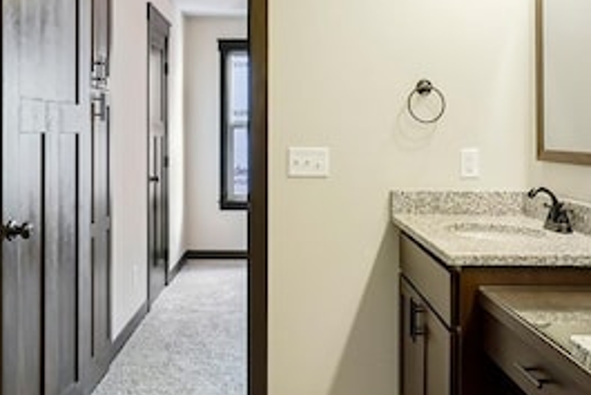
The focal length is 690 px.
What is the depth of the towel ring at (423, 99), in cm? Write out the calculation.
Opposite edges: (425, 79), (425, 125)
Real size ≈ 19.7 cm
Size in the image = 125 - 79 = 46 px
Depth = focal length * real size / size in the image = 690 * 19.7 / 46 = 295.5 cm
